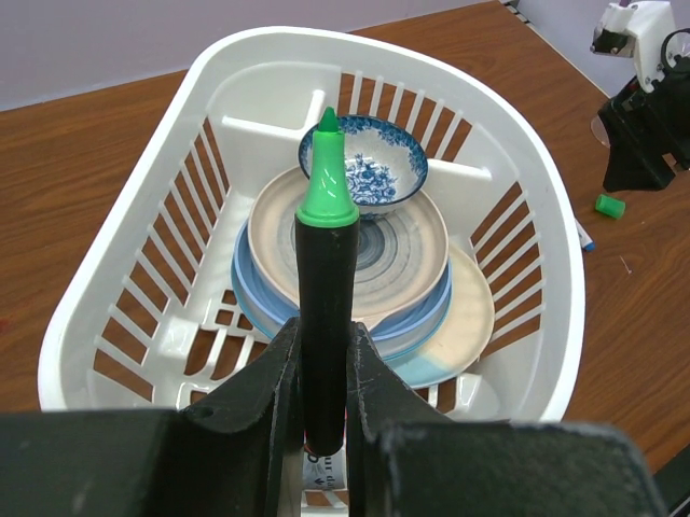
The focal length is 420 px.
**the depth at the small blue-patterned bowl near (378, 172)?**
about 43.3cm

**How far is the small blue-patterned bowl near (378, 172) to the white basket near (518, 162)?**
about 13.4cm

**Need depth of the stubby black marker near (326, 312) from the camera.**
about 11.2cm

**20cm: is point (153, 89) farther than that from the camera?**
yes

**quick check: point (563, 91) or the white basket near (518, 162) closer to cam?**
the white basket near (518, 162)

